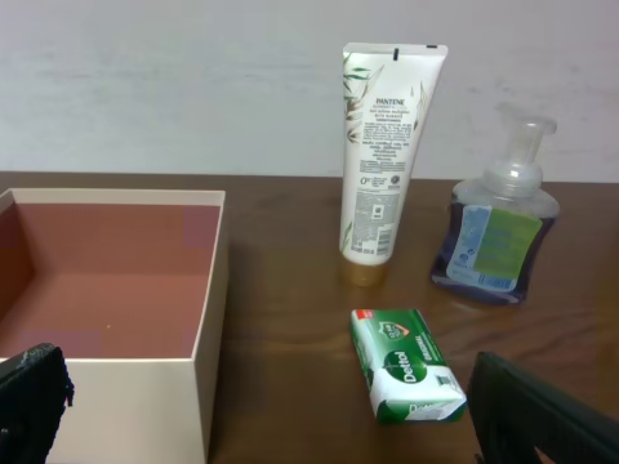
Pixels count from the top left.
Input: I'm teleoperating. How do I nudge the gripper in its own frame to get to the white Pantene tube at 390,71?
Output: right by 9.5 cm, up by 4.9 cm, forward by 26.6 cm
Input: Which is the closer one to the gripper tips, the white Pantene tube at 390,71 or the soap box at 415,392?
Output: the soap box
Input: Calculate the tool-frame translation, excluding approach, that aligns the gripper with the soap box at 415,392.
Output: right by 9.6 cm, down by 13.1 cm
